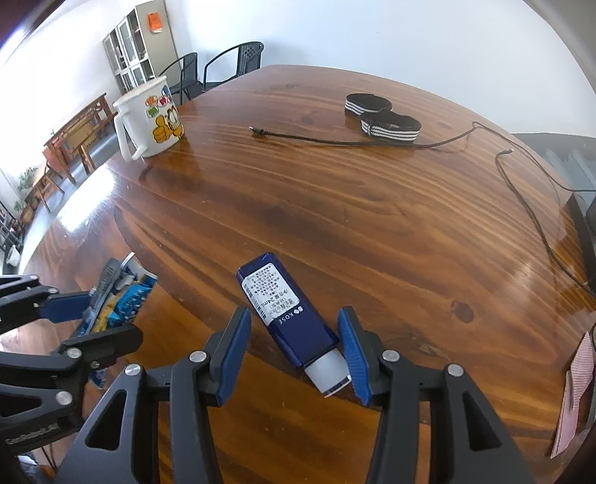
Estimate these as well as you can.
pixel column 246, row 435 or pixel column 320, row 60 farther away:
pixel column 320, row 60
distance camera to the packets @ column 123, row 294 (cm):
10.4
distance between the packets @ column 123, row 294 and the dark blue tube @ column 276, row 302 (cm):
9.0
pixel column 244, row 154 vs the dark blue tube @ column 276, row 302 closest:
dark blue tube @ column 276, row 302
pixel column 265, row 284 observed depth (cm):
12.6
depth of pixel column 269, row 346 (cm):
12.9
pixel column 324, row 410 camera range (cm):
10.6
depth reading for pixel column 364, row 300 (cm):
13.9
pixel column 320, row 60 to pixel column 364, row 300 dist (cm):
193.4
